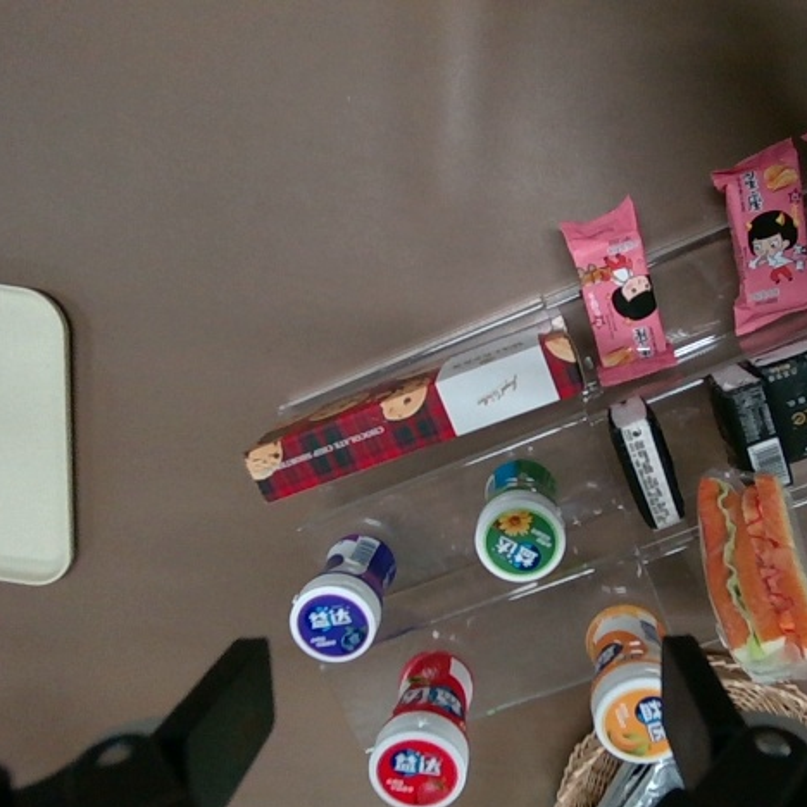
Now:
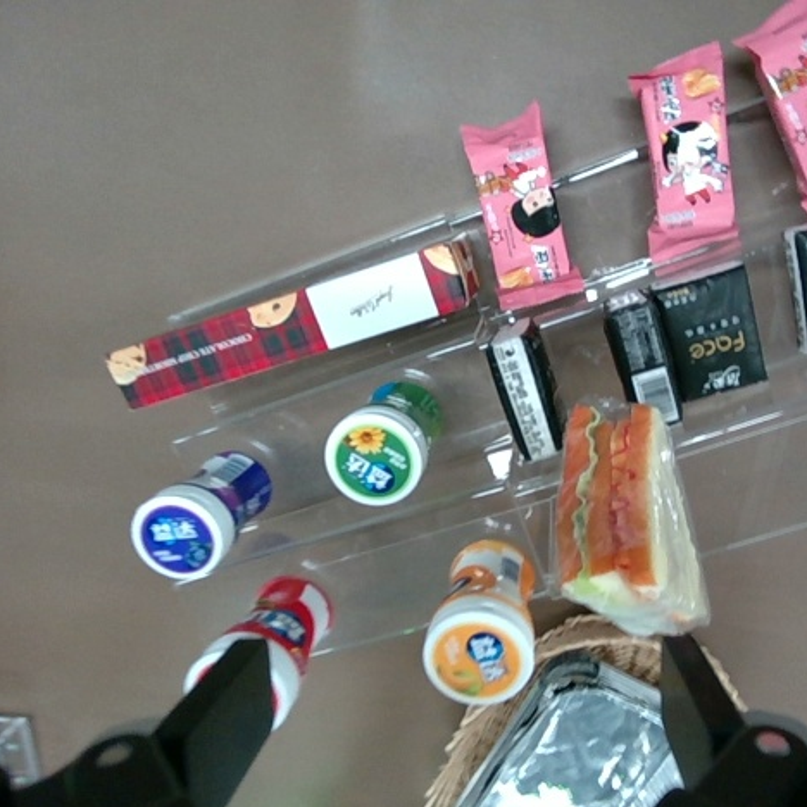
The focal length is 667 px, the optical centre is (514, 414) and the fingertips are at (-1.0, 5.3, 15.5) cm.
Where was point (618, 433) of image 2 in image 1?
[747, 503]
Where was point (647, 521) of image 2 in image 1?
[800, 587]
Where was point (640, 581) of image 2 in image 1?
out of view
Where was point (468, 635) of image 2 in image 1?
[636, 700]
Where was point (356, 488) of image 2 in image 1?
[504, 568]
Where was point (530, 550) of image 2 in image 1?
[659, 612]
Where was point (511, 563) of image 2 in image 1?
[648, 625]
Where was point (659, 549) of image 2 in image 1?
out of view
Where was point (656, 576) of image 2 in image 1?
out of view
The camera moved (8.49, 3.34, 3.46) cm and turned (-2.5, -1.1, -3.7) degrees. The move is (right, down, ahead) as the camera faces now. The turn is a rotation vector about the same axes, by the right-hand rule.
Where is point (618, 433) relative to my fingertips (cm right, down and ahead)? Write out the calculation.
In image 1: (747, 503)
Lens distortion: small
With the camera's turn undone = (747, 503) rotated by (2.5, 1.1, 3.7) degrees = (755, 489)
Disparity in x = 755 − 618 = 137 px
Pixels from centre = 755 − 514 = 241 px
Depth = (focal length × move right − pixels from centre × move ahead) ÷ disparity = (667 × 8.49 − 241 × 3.46) ÷ 137 = (5662.83 − 833.86) ÷ 137 = 4828.97 ÷ 137 = 35.2 cm
Right of the camera = (x − centre x) × depth ÷ focal length = (618 − 514) × 35.2 ÷ 667 = 5.5 cm
Down from the camera = (y − centre y) × depth ÷ focal length = (433 − 414) × 35.2 ÷ 667 = 1.0 cm
Offset = (right, down, depth) − fingertips = (5.5, 1.0, 35.2) − (-1.0, 5.3, 15.5) = (6.5, -4.3, 19.7) cm
If I closed now, would that point be between the fingertips? no
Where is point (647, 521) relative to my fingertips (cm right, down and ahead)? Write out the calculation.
In image 1: (800, 587)
Lens distortion: small
With the camera's turn undone = (800, 587) rotated by (2.5, 1.1, 3.7) degrees = (801, 576)
Disparity in x = 801 − 647 = 154 px
Pixels from centre = 801 − 514 = 287 px
Depth = (focal length × move right − pixels from centre × move ahead) ÷ disparity = (667 × 8.49 − 287 × 3.46) ÷ 154 = (5662.83 − 993.02) ÷ 154 = 4669.81 ÷ 154 = 30.3 cm
Right of the camera = (x − centre x) × depth ÷ focal length = (647 − 514) × 30.3 ÷ 667 = 6.0 cm
Down from the camera = (y − centre y) × depth ÷ focal length = (521 − 414) × 30.3 ÷ 667 = 4.9 cm
Offset = (right, down, depth) − fingertips = (6.0, 4.9, 30.3) − (-1.0, 5.3, 15.5) = (7.0, -0.4, 14.8) cm
If I closed now, would that point be between the fingertips? no
